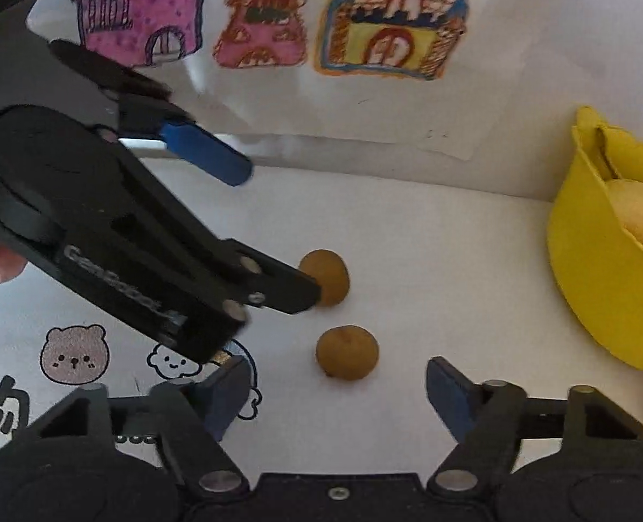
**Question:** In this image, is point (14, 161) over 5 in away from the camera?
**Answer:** Nope.

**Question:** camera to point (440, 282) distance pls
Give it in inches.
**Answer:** 9.3 in.

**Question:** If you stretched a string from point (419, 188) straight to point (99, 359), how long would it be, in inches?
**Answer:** 9.3 in.

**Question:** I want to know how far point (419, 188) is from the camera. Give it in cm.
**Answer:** 28.5 cm.

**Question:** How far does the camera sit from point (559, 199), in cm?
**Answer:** 24.8 cm.

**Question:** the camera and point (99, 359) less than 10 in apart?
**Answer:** Yep.

